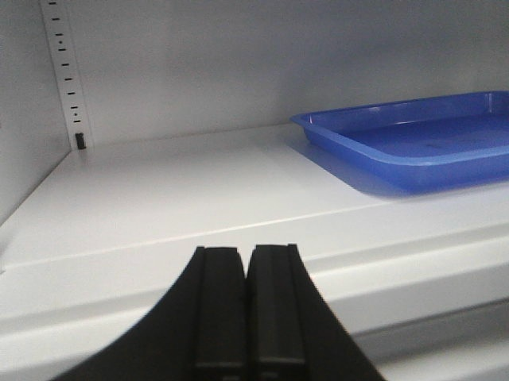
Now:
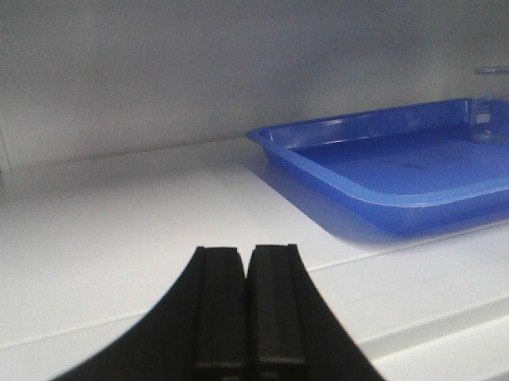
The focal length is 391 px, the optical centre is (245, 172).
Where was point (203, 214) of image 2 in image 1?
[256, 177]
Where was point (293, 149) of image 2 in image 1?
[330, 129]
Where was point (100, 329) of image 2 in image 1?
[193, 238]
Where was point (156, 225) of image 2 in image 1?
[220, 183]
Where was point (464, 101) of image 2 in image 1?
[489, 93]
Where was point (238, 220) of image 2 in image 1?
[285, 181]
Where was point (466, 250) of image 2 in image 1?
[461, 201]
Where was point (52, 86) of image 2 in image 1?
[130, 77]
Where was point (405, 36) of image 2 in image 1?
[438, 33]
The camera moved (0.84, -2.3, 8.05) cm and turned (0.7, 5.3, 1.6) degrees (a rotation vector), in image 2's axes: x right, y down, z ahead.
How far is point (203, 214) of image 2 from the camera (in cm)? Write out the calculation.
Same point in image 1: (256, 177)
Lens distortion: small
Without the rotation = (256, 177) rotated by (-0.7, -5.3, -1.6) degrees = (220, 182)
Shift in y = 182 − 214 = -32 px
Pixels from centre = 182 − 172 = 10 px
Depth = (focal length × move down − pixels from centre × move ahead) ÷ shift = (391 × (-2.3) − 10 × 8.05) ÷ (-32) = (-899.3 − 80.5) ÷ (-32) = -979.8 ÷ (-32) = 30.6 cm
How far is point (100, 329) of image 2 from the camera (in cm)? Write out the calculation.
Same point in image 1: (193, 238)
Lens distortion: small
Without the rotation = (193, 238) rotated by (-0.7, -5.3, -1.6) degrees = (157, 246)
Shift in y = 246 − 329 = -83 px
Pixels from centre = 246 − 172 = 74 px
Depth = (focal length × move down − pixels from centre × move ahead) ÷ shift = (391 × (-2.3) − 74 × 8.05) ÷ (-83) = (-899.3 − 595.7) ÷ (-83) = -1495 ÷ (-83) = 18.0 cm
